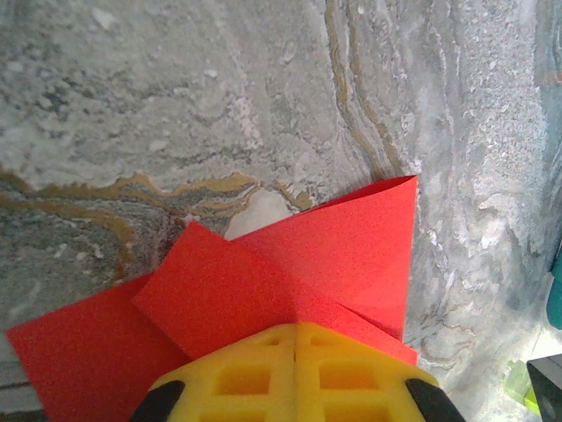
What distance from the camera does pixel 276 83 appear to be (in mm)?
69

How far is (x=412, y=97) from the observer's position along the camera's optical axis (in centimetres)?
9.7

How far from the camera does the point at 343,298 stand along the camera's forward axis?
0.324 ft

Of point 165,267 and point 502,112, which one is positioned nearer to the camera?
point 165,267

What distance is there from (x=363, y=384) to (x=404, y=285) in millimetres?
52

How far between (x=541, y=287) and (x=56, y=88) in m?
0.31

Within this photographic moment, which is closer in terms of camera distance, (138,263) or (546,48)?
(138,263)

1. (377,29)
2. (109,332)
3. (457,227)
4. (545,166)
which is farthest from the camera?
(545,166)

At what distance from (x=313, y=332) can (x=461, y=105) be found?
8.7 centimetres

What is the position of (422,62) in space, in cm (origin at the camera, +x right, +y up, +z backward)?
(3.9, 4.1, -9.5)

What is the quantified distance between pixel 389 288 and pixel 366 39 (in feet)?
0.24

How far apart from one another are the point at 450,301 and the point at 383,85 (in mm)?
109

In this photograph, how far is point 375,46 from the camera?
8.3 centimetres

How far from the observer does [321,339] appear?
3.15 inches

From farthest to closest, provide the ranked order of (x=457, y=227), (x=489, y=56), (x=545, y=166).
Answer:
(x=545, y=166) > (x=457, y=227) > (x=489, y=56)

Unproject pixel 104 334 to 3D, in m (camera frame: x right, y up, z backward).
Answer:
(-0.031, -0.021, -0.061)

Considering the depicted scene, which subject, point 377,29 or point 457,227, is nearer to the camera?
point 377,29

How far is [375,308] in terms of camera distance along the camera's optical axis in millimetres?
108

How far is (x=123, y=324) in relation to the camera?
0.207ft

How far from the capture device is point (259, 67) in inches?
2.61

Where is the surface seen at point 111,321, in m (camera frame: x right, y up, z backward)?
(-0.029, -0.019, -0.061)

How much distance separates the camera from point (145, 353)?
67mm

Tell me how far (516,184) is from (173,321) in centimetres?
16.6
